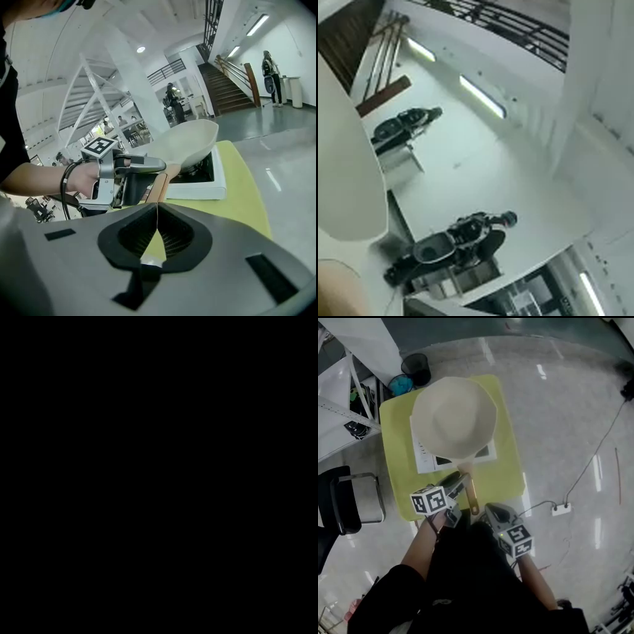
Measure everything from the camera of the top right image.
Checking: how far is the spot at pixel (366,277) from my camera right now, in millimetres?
It's about 1894 mm away.
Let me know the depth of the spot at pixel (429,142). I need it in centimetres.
It's about 411.0 cm away.
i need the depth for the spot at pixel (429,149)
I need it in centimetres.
About 404.0 cm.
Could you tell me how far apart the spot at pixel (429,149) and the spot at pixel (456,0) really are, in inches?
They're about 141.7 in apart.
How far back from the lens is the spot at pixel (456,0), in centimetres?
That's 494.5 cm.
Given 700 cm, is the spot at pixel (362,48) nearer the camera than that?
Yes
